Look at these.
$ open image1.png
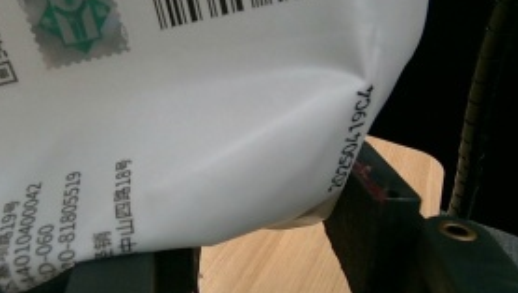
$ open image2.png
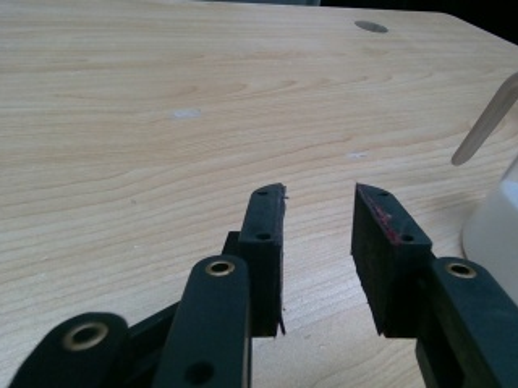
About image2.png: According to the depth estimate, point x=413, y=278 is 72 mm from the camera.
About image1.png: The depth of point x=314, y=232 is 272 mm.
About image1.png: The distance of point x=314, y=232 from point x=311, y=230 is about 2 mm.
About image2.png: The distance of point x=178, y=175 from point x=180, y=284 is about 74 mm.
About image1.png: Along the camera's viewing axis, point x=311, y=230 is 273 mm out.
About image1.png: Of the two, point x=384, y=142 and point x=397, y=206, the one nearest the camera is point x=397, y=206.
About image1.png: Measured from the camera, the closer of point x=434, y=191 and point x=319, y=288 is point x=319, y=288.
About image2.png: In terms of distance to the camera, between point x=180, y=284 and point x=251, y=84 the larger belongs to point x=251, y=84.
